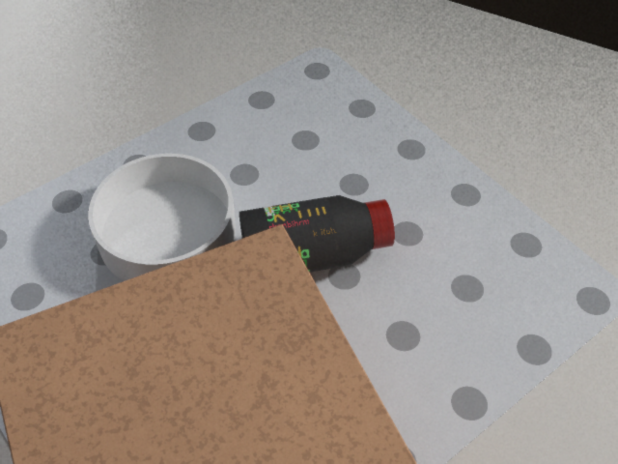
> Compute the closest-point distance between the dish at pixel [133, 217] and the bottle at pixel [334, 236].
4 mm
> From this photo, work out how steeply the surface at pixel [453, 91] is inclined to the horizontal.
0 degrees
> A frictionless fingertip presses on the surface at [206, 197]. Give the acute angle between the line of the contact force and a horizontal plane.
90 degrees
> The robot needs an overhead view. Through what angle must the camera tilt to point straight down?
38 degrees
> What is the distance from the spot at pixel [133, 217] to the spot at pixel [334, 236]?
142 mm
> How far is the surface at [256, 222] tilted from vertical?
90 degrees
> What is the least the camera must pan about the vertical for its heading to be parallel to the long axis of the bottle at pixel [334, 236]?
77 degrees
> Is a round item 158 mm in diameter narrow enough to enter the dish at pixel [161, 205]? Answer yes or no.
no
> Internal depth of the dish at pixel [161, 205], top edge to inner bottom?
25 mm
